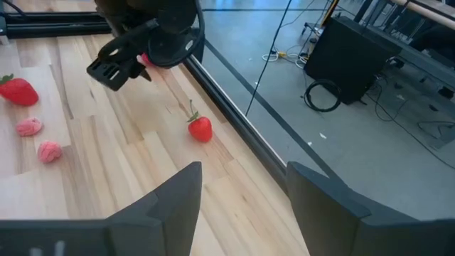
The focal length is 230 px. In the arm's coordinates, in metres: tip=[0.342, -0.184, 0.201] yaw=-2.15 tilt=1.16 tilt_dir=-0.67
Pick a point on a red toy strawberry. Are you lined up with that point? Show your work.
Red toy strawberry: at (18, 92)
Where the gripper would land if lowered vertically: below the picture
Offset right in the picture ≈ -0.295 m
Offset up in the picture ≈ 0.219 m
Picture right, in the arm's axes = (cos(yaw), sin(yaw)) = (cos(-2.15), sin(-2.15)) = (-0.547, -0.837)
Picture up, in the arm's axes = (-sin(yaw), cos(yaw)) = (0.837, -0.547)
Move = offset right · picture right + offset up · picture up = -0.295 · (-0.547, -0.837) + 0.219 · (0.837, -0.547) = (0.345, 0.127) m
Goal = tip + move = (0.342, -0.184) + (0.345, 0.127) = (0.687, -0.057) m
Distance to move = √(0.345² + 0.127²) = 0.368 m
Lined up (within 0.02 m)? 0.368 ≥ 0.02, so no
